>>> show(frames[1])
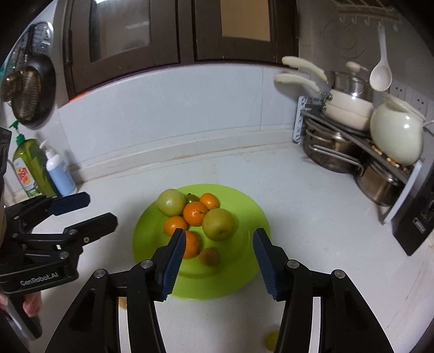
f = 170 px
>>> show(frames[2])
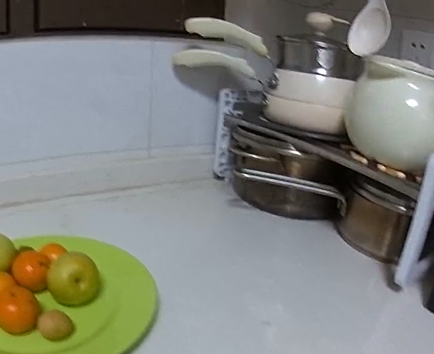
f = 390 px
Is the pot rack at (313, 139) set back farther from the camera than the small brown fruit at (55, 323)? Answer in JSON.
{"estimate": true}
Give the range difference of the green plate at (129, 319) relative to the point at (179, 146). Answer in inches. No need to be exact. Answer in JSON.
{"estimate_in": -15}
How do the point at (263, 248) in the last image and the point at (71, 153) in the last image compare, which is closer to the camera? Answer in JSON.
{"estimate": "point at (263, 248) in the last image"}
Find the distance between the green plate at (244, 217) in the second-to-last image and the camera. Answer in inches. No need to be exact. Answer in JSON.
{"estimate_in": 11}
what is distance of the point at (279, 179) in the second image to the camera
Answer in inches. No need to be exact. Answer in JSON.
{"estimate_in": 21}
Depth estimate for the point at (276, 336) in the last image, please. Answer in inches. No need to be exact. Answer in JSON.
{"estimate_in": 13}
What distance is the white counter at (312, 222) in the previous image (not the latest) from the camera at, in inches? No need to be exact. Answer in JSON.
{"estimate_in": 11}
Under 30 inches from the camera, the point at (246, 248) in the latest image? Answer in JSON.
{"estimate": true}
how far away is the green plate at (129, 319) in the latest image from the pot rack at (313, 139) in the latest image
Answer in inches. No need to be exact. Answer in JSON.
{"estimate_in": 15}
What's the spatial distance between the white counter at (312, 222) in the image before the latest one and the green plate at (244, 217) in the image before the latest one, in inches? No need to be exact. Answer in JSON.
{"estimate_in": 5}
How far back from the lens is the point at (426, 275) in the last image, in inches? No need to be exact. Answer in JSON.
{"estimate_in": 18}
